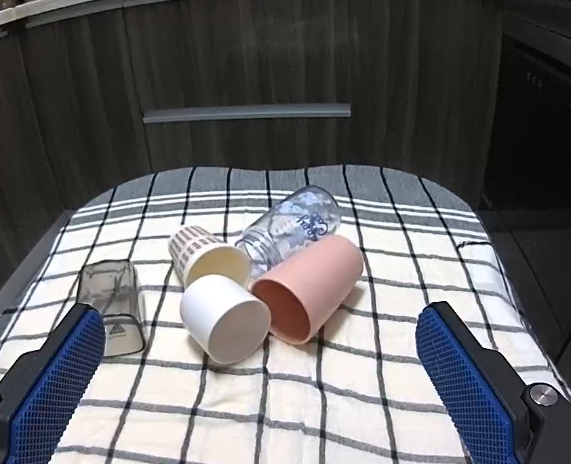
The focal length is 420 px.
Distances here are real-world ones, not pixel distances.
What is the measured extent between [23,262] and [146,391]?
1036 mm

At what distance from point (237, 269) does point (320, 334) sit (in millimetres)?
106

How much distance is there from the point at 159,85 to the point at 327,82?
0.459 metres

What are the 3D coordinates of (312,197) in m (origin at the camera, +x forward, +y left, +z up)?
(0.475, -0.031, 0.039)

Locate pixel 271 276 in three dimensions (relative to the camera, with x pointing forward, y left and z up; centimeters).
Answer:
(36.8, 1.2, -3.9)

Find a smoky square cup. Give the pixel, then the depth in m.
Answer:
(115,303), 0.363 m

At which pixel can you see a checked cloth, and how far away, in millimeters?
(254,459), 291 millimeters

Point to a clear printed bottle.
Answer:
(291, 225)

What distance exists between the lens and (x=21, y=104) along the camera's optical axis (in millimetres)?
1048

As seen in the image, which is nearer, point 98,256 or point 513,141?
point 98,256

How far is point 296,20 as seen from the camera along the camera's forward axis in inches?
36.95

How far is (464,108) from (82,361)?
1.142 meters

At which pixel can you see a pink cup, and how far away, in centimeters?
[312,286], 36.6 centimeters

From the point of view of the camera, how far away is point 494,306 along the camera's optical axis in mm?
408

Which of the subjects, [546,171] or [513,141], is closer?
[546,171]

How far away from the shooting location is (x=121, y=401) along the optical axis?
0.332 m

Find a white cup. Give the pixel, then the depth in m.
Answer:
[227,317], 0.342 m

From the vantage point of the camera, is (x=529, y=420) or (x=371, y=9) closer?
(x=529, y=420)

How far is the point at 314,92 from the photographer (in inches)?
41.40

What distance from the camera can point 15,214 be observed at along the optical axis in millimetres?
1074

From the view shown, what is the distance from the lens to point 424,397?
1.082ft

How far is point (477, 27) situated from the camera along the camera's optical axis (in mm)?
898

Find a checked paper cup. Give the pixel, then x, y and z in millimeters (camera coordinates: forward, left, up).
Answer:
(207, 256), at (401, 76, -24)
